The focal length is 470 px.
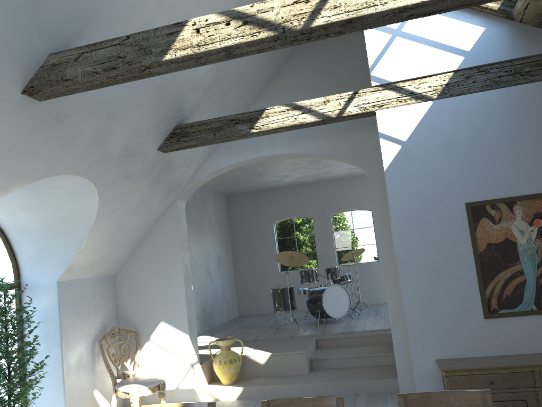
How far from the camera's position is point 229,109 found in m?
5.84

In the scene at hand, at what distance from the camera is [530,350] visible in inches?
162

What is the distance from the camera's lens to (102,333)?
19.9 ft

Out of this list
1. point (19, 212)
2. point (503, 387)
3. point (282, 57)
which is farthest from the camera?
point (282, 57)

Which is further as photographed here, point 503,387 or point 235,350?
point 235,350

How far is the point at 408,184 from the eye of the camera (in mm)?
4467

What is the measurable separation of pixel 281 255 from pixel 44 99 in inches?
228

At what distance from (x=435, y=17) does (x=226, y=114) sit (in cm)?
261

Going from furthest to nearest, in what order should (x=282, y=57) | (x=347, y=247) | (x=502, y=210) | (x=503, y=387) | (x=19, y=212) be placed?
1. (x=347, y=247)
2. (x=282, y=57)
3. (x=19, y=212)
4. (x=502, y=210)
5. (x=503, y=387)

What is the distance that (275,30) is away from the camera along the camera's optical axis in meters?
2.83

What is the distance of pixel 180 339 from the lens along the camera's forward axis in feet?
20.4

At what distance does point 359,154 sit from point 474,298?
7.54ft

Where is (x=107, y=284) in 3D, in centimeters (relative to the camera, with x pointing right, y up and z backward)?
(-219, -109, -632)

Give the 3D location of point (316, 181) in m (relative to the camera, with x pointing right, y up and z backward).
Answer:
(1.07, 0.51, -11.12)

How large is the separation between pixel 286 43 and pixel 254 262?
8800 mm

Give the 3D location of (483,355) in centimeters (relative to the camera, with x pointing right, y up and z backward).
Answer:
(188, -135, -419)

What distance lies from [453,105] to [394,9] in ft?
6.67

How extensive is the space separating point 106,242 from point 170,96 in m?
2.07

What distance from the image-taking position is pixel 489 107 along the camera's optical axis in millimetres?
4353

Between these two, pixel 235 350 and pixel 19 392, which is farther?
pixel 235 350

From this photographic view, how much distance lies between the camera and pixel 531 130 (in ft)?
13.9

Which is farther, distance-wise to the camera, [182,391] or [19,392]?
[182,391]

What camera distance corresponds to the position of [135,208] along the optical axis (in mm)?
5669
